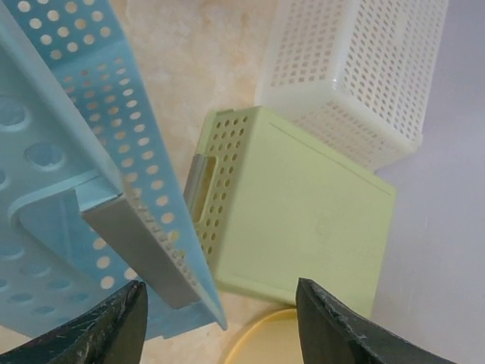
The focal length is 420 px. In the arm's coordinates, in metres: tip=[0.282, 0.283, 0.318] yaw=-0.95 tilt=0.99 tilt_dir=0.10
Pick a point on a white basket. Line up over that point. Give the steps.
White basket: pixel (346, 76)
Where the gripper would land: (197, 285)
Gap right in the image ~ 0.320 m
Gap up in the image ~ 0.187 m
Image right, in the arm's axes = (cos(yaw), sin(yaw)) = (cos(-0.95), sin(-0.95)) = (0.582, -0.813)
Image up, in the arm's axes = (-sin(yaw), cos(yaw)) = (0.813, 0.582)
Move = gap right * image right + gap up * image up = 0.320 * (0.582, -0.813) + 0.187 * (0.813, 0.582) = (0.338, -0.151) m
New position = tip + move = (0.282, 0.283) + (0.338, -0.151) = (0.620, 0.132) m
Length of the move = sqrt(0.338**2 + (-0.151)**2) = 0.370 m
Lined up before the move (within 0.02 m)? 0.370 >= 0.02, so no
